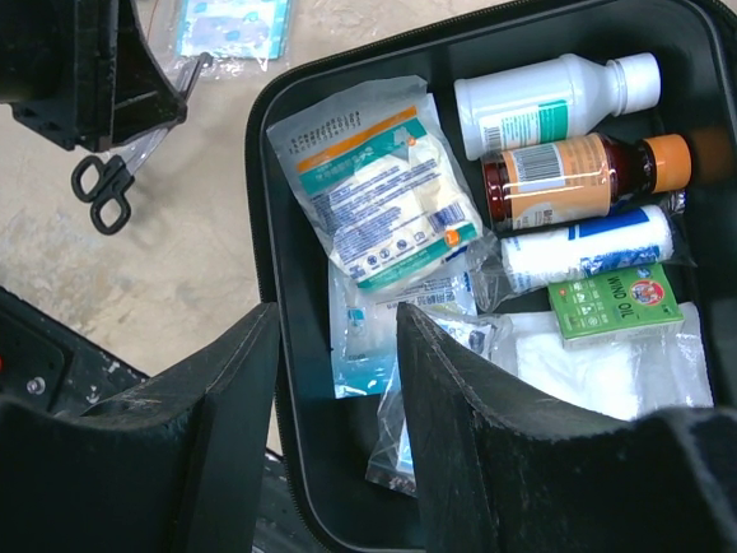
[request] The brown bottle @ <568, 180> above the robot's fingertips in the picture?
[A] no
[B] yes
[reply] [B]
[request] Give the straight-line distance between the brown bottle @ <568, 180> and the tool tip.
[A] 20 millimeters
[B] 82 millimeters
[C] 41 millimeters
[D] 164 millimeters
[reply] [D]
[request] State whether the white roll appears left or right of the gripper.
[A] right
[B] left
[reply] [A]
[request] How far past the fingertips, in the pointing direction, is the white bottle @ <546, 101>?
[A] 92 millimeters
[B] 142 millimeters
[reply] [B]
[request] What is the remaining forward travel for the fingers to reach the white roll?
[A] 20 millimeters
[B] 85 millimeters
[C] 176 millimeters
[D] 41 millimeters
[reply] [B]
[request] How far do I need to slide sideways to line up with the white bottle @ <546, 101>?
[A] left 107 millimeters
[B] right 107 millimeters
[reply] [B]
